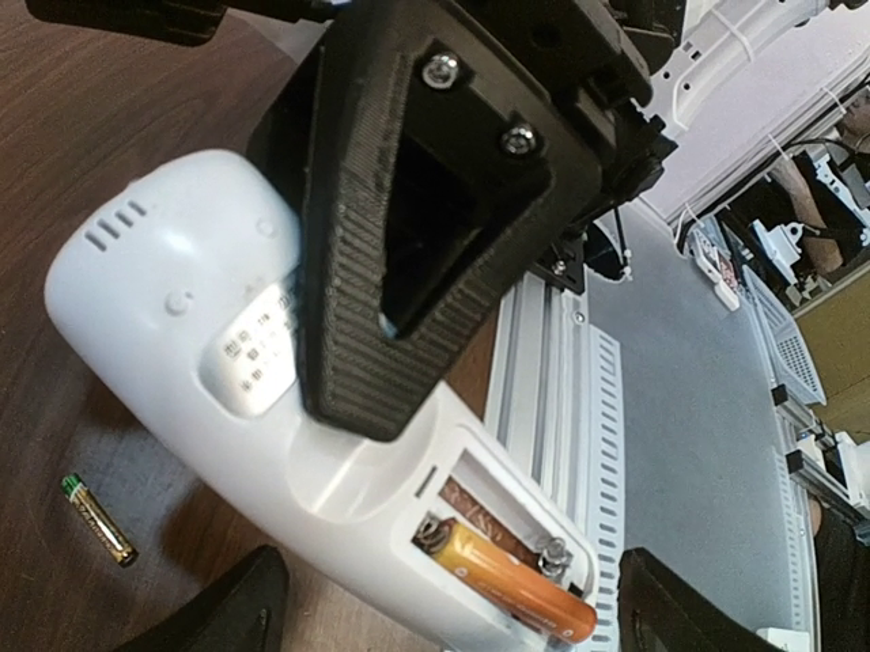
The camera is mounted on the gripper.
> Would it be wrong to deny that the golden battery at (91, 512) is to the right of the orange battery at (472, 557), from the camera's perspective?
No.
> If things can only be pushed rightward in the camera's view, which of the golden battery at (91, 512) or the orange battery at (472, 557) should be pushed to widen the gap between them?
The orange battery.
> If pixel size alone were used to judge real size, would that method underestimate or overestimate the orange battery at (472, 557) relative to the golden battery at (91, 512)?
Overestimate.
